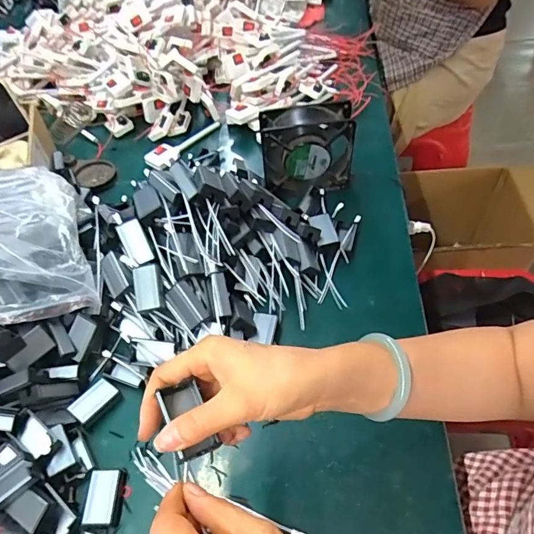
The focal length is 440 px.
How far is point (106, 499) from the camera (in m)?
0.43
